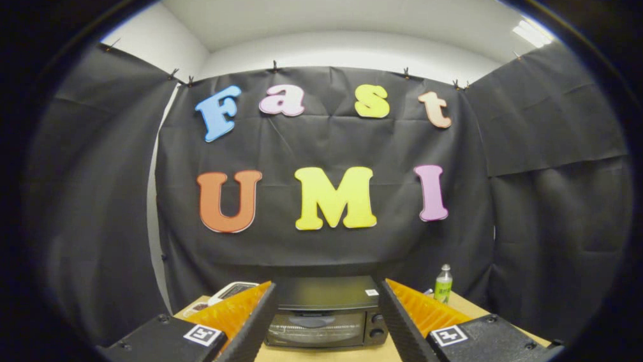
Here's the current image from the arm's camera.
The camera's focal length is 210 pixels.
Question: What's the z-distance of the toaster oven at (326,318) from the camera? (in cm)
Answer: 35.8 cm

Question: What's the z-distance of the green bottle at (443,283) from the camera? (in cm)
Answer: 50.4 cm

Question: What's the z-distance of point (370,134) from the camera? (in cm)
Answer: 95.2 cm

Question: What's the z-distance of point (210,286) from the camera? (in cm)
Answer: 70.1 cm

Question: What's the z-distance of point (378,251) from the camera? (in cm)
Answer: 77.8 cm

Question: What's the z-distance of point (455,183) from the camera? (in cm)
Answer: 88.4 cm

